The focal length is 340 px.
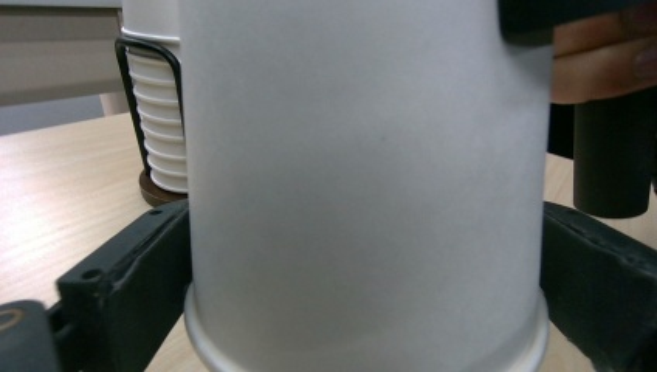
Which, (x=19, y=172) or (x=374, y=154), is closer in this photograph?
(x=374, y=154)

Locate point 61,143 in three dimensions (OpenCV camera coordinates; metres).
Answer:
(-0.283, -0.046, 0.352)

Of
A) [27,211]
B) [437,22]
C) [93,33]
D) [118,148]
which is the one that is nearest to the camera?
[437,22]

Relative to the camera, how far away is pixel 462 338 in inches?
2.14

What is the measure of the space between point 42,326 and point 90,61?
1087 millimetres

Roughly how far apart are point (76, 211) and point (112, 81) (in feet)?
2.846

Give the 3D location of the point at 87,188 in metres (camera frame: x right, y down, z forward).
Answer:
(-0.210, 0.002, 0.290)

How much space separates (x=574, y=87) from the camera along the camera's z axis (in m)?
0.114

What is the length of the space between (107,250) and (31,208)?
27.3cm

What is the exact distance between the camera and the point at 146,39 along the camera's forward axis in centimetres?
21.3

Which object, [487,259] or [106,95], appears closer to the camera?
[487,259]

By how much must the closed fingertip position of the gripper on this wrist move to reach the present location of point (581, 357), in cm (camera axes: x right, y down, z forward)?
(13.4, 9.0, 7.6)

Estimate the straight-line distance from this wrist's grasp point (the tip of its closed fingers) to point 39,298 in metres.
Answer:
0.205

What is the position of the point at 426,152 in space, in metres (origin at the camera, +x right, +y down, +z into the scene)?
(0.013, -0.005, 0.046)

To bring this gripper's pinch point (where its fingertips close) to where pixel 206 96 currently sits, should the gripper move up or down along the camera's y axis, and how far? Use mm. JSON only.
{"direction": "up", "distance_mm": 21}

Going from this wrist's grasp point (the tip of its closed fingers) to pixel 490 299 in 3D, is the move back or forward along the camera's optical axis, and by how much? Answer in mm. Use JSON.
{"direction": "back", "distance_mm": 58}

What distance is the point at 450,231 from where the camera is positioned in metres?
0.049

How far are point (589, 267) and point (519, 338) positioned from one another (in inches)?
0.79

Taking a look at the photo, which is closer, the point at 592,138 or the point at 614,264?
the point at 614,264

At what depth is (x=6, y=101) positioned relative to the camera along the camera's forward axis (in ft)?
2.592

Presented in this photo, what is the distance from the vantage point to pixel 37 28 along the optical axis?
2.581ft

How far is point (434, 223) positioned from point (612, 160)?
0.127 meters

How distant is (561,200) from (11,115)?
115.1 centimetres

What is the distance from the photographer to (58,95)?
2.834 feet

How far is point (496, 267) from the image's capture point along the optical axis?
2.14 inches

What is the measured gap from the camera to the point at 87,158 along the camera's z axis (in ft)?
1.085

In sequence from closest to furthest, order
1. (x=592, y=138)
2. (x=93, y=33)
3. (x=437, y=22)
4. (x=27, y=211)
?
(x=437, y=22) < (x=592, y=138) < (x=27, y=211) < (x=93, y=33)
